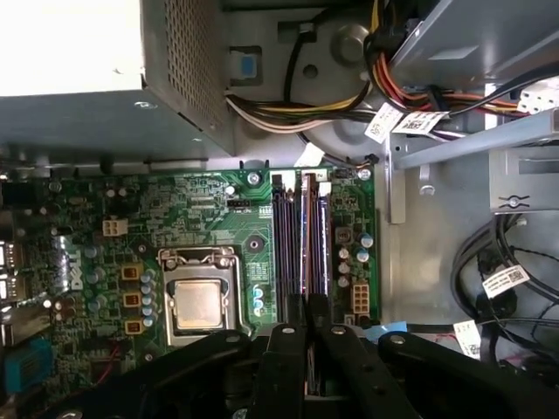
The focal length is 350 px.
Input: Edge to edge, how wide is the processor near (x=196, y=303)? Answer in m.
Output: Approximately 0.03 m.
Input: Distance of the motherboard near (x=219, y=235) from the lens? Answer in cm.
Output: Approximately 23 cm.
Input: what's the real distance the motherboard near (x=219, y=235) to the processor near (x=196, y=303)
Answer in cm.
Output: Approximately 5 cm.
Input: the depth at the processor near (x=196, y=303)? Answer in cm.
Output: Approximately 23 cm.
